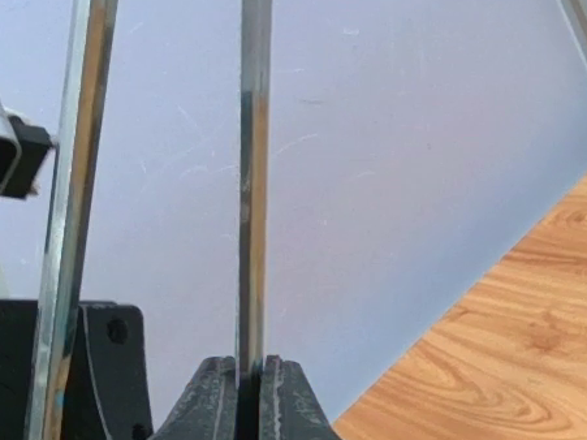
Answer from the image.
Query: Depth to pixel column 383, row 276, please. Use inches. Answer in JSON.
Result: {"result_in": 28.4}
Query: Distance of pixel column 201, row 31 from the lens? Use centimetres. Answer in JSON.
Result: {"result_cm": 62.8}
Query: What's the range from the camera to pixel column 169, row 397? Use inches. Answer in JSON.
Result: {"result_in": 25.1}
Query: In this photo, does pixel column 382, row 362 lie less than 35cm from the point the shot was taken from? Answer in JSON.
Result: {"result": false}
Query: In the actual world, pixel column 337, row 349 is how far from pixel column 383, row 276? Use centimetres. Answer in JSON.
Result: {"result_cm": 7.4}
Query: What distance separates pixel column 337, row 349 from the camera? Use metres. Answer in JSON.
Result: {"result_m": 0.705}
